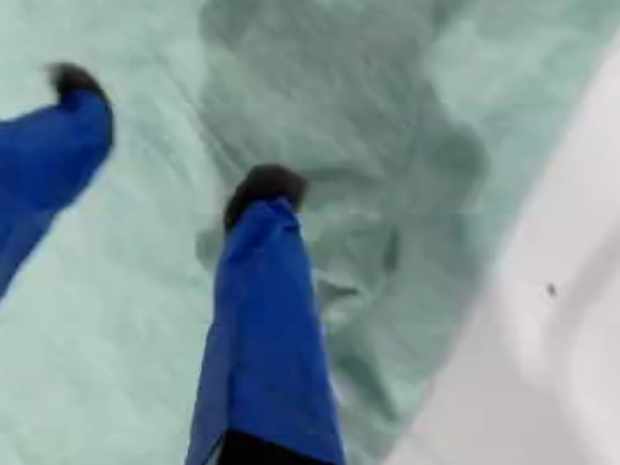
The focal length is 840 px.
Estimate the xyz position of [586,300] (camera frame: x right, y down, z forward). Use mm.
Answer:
(67, 17, 214)

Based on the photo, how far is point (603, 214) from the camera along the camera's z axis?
0.675ft

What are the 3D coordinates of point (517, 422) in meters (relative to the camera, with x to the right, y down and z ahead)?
(0.057, 0.052, 0.237)

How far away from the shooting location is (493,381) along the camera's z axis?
0.763 ft

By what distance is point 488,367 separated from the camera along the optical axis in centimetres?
23.2

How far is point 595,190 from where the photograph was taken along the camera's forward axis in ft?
0.671

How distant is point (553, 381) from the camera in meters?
0.224

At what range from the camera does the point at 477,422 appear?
0.240m

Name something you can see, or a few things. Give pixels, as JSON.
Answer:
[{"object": "shirt", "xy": [410, 12]}]

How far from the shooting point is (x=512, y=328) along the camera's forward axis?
0.224 meters

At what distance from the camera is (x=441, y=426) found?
243mm
